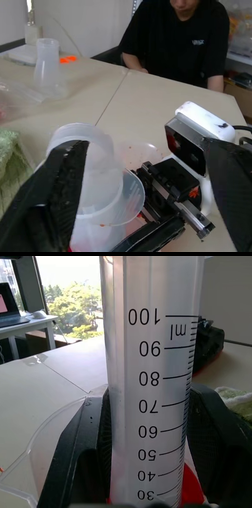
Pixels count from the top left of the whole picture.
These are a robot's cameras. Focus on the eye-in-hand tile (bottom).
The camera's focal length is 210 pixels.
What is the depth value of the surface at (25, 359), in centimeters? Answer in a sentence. Seen from the camera, the surface at (25, 359) lies at a depth of 56.4 centimeters.
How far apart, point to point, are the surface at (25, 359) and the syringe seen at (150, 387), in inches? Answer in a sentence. The vector from the surface at (25, 359) to the syringe seen at (150, 387) has a length of 22.7 inches.
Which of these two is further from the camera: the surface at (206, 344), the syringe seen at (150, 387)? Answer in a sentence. Of the two, the surface at (206, 344) and the syringe seen at (150, 387), the farther is the surface at (206, 344).
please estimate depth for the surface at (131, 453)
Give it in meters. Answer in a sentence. The camera is separated from the surface at (131, 453) by 0.078 meters.
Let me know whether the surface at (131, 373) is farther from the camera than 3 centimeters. yes
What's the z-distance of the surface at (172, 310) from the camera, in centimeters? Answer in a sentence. The surface at (172, 310) lies at roughly 6.3 centimeters from the camera.
